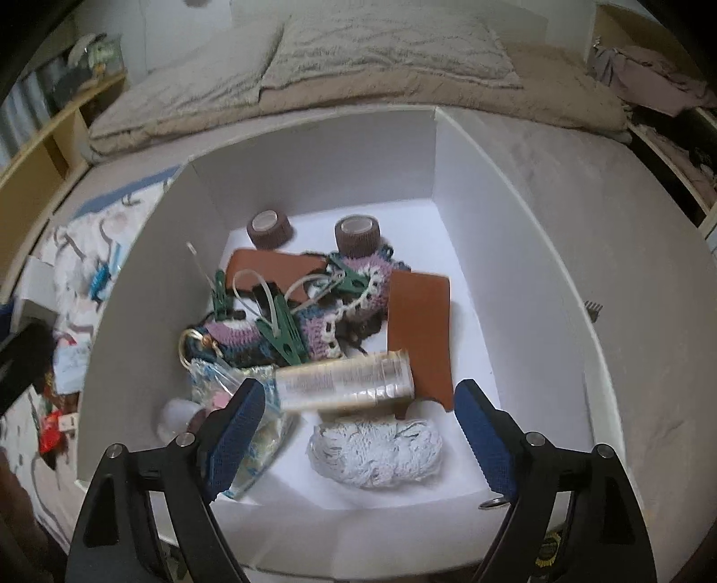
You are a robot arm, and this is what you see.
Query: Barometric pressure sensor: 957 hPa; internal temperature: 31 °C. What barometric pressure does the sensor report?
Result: The sensor reports a barometric pressure of 957 hPa.
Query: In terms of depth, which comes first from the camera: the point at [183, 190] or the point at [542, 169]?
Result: the point at [183, 190]
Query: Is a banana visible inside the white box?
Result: No, there is no banana visible inside the white box.
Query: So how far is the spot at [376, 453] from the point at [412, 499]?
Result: 2.4 inches
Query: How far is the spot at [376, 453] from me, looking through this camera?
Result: 5.5 inches
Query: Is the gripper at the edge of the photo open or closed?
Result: The gripper is open.
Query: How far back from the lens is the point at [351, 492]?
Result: 6.4 inches
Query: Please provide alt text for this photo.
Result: A robotic gripper is positioned over a white box holding green clips, brown rectangular pieces, a colourful knitted item and other assorted objects.
